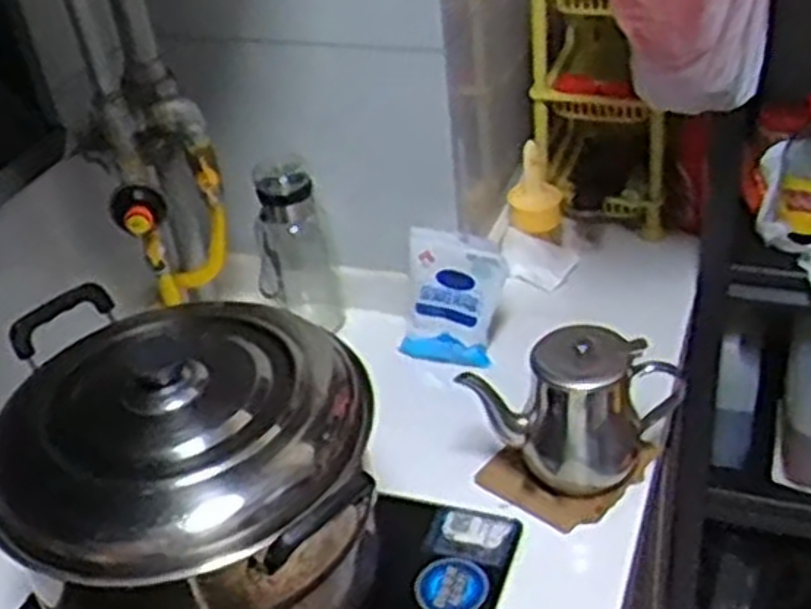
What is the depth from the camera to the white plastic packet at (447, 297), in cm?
117.6
